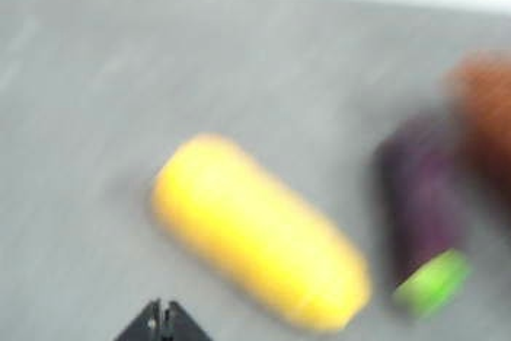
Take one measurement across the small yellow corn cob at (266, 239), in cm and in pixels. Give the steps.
Physical size ~ 12.9 cm
Edges: (168, 161), (357, 312)
Apparent size = sqrt((357 - 168)**2 + (312 - 161)**2) = 242 px
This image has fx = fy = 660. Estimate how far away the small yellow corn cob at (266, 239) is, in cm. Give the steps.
Distance from the camera = focal length * physical size / apparent size = 660 * 12.9 / 242 = 35.2 cm
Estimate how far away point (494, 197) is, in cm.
47.7
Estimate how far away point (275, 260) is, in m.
0.334
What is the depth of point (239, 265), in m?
0.349
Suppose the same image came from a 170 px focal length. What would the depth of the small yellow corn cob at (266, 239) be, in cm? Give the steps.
Distance from the camera = focal length * physical size / apparent size = 170 * 12.9 / 242 = 9.1 cm
